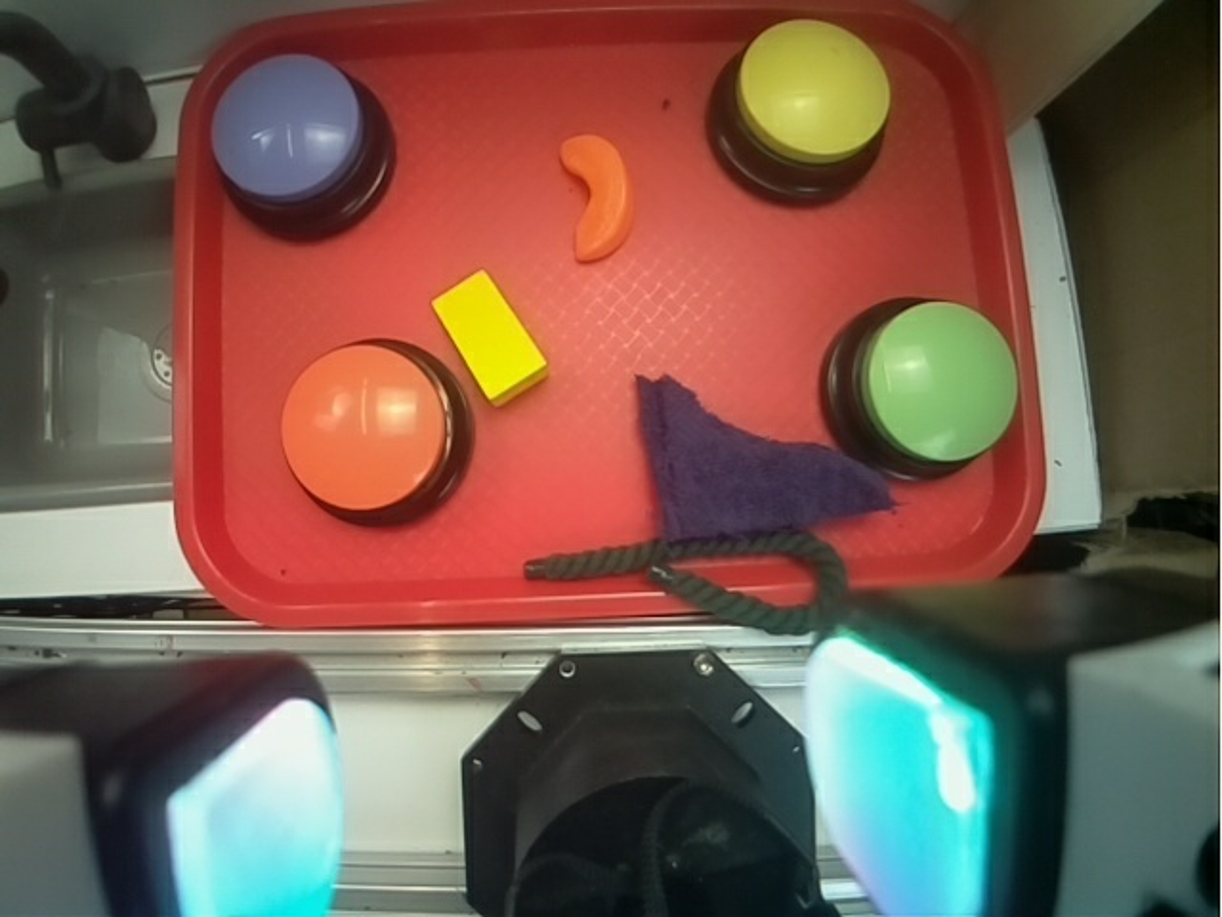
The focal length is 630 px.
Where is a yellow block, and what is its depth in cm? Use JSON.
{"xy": [489, 339], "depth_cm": 29.7}
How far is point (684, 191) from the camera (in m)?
0.312
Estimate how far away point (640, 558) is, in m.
0.297
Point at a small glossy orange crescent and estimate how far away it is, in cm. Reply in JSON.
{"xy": [600, 195], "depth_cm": 30.3}
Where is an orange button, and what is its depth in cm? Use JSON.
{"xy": [373, 430], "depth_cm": 28.2}
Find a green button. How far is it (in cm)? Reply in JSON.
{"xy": [934, 381], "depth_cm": 27.6}
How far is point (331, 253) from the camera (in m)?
0.311
